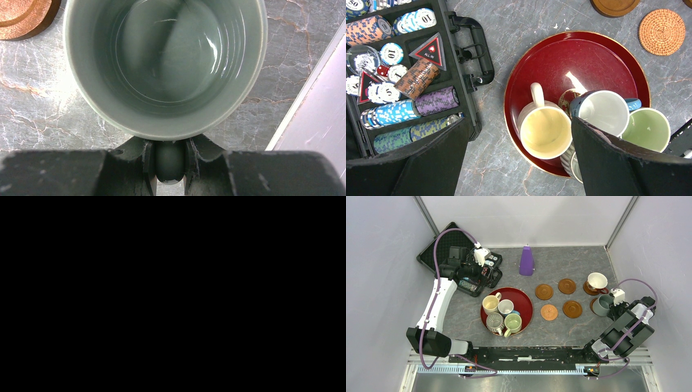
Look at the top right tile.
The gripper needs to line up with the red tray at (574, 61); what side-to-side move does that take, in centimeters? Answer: Right by 11.7cm.
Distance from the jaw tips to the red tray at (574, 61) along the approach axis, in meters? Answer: 0.219m.
